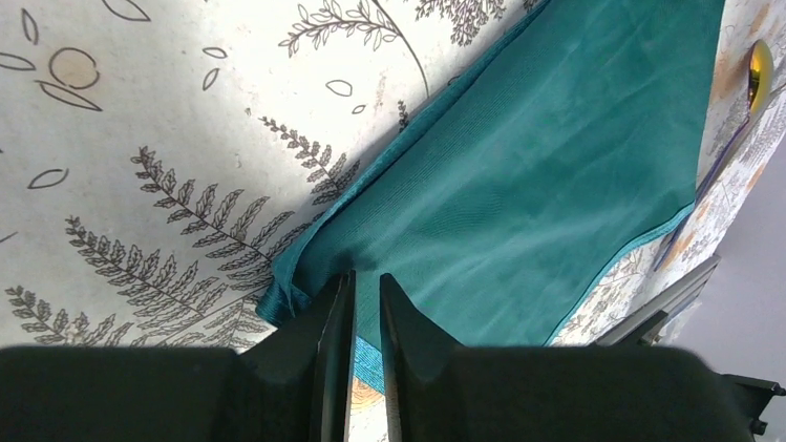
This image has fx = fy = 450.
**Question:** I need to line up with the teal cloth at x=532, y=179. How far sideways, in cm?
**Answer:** Looks like 7.3 cm to the right.

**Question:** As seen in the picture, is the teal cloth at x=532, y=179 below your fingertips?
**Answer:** No.

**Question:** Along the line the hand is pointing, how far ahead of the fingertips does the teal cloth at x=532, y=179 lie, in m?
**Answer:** The teal cloth at x=532, y=179: 0.058 m.

